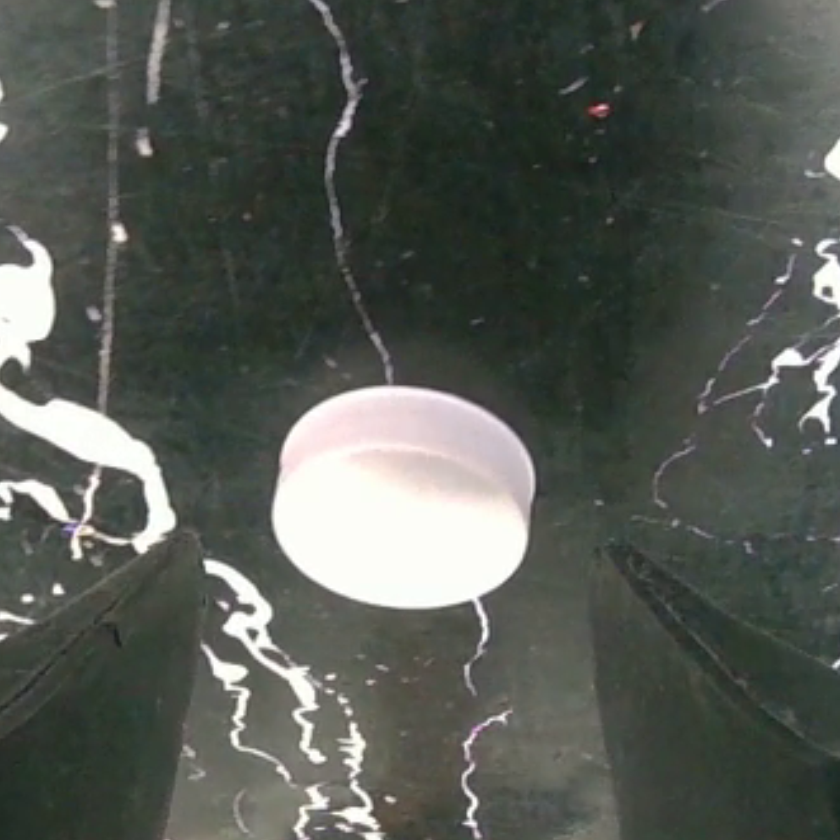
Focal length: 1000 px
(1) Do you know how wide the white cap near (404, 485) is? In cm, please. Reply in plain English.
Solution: The white cap near (404, 485) measures 3.7 cm across.
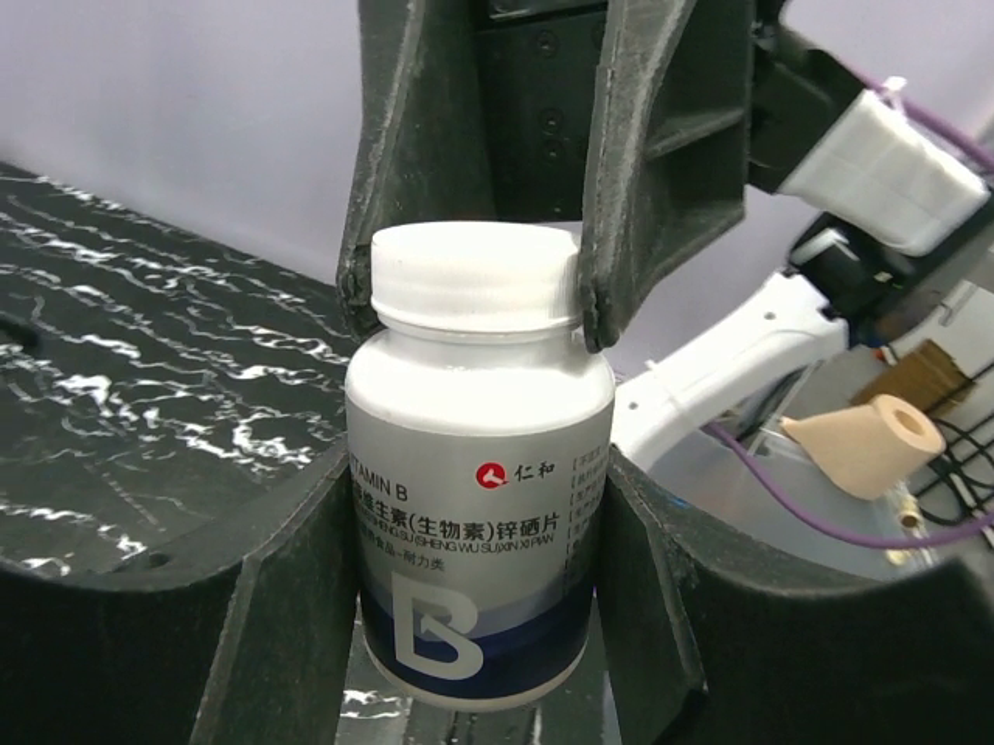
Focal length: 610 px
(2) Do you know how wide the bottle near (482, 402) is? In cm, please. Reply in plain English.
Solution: The bottle near (482, 402) measures 4.7 cm across.
